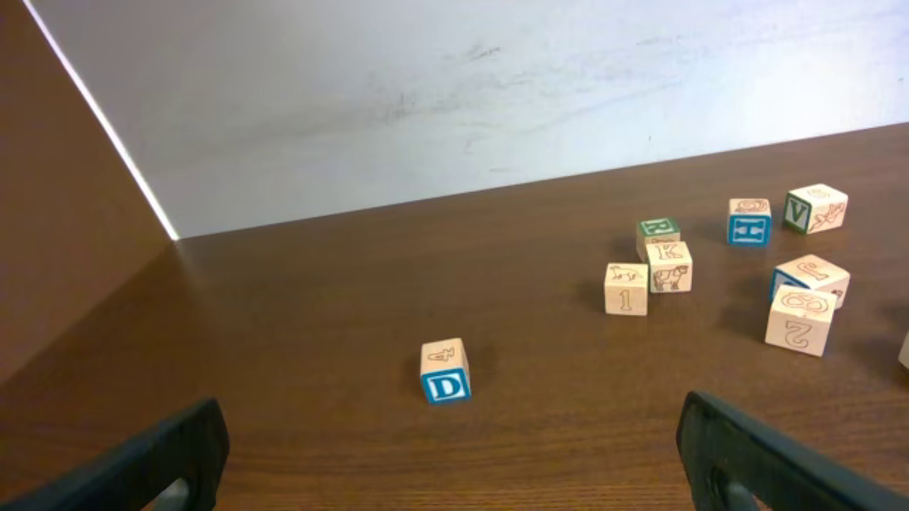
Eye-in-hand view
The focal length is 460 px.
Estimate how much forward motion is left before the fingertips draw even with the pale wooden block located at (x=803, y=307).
~17.0 cm
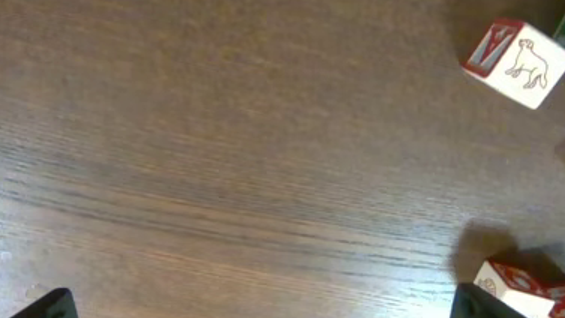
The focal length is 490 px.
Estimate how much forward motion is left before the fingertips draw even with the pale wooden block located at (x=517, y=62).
~14.3 cm
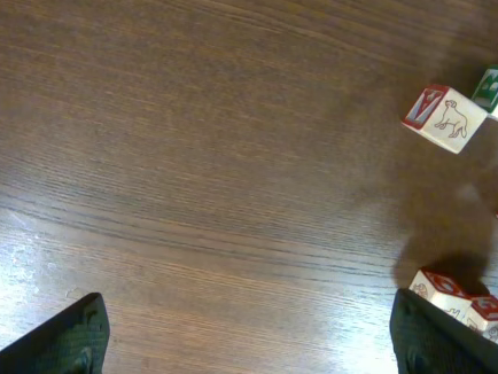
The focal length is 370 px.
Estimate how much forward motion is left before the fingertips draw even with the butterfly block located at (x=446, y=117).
~14.3 cm
